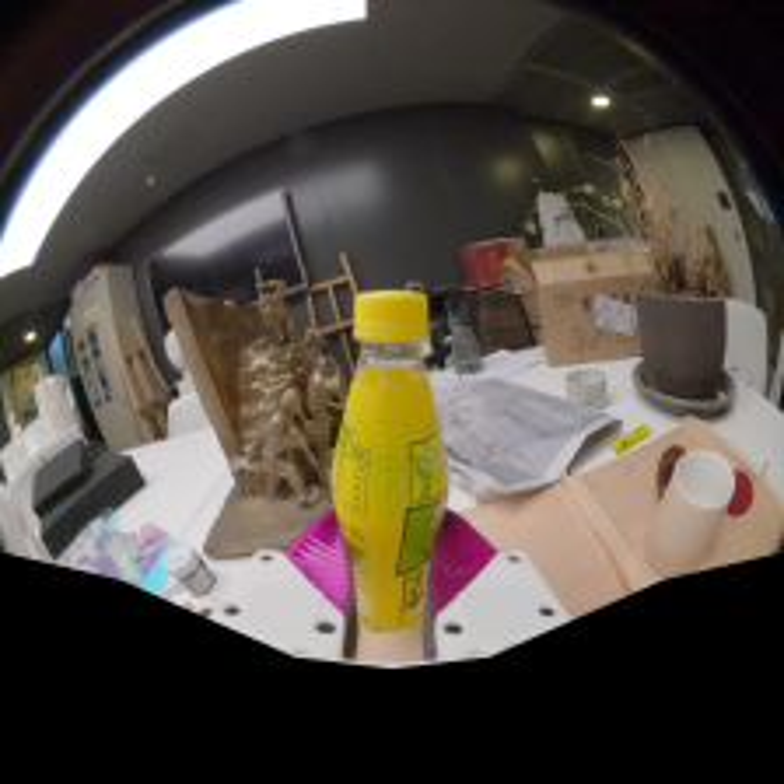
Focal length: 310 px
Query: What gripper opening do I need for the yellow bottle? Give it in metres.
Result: Around 0.042 metres.
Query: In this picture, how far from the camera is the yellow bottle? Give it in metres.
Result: Around 0.105 metres.
